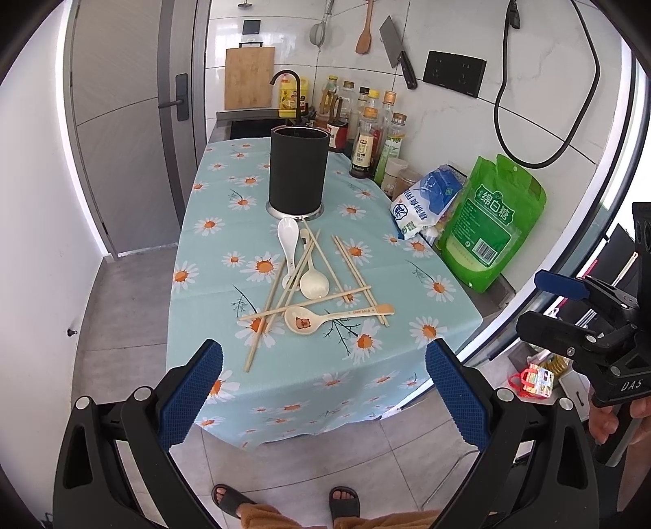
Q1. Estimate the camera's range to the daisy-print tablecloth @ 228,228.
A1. ~0.430 m

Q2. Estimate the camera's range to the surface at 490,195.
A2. ~0.341 m

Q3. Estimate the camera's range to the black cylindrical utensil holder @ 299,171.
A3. ~0.403 m

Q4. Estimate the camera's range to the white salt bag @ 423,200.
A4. ~0.469 m

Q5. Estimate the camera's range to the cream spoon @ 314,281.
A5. ~0.353 m

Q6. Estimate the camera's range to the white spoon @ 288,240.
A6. ~0.408 m

